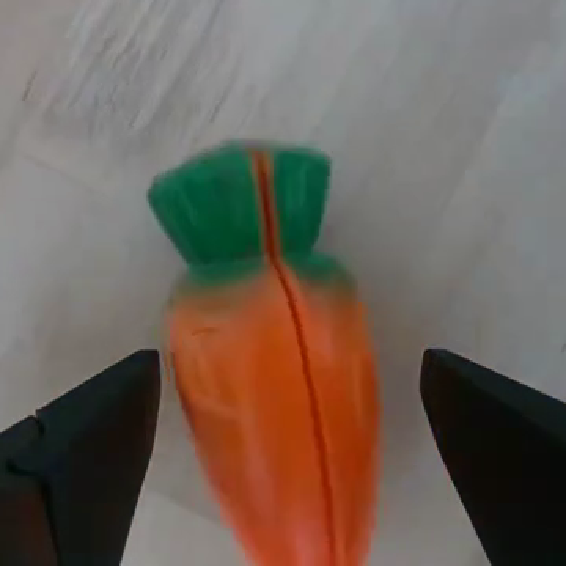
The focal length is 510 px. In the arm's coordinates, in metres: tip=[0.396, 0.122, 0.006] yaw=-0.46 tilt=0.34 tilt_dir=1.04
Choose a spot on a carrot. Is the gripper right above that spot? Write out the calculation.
Carrot: at (277, 400)
Going straight down, the gripper lands at: (296, 376)
Gap right in the image ≈ -0.005 m
Gap up in the image ≈ 0.000 m
Image right, in the arm's axes = (cos(yaw), sin(yaw)) = (cos(-0.46), sin(-0.46)) = (0.896, -0.444)
Image up, in the arm's axes = (-sin(yaw), cos(yaw)) = (0.444, 0.896)
Move = gap right · image right + gap up · image up = -0.005 · (0.896, -0.444) + 0.000 · (0.444, 0.896) = (-0.004, 0.002) m
New position = tip + move = (0.396, 0.122) + (-0.004, 0.002) = (0.392, 0.124) m
Length of the move = √((-0.004)² + 0.002²) = 0.004 m
Lined up (within 0.02 m)? 0.004 < 0.02, so yes
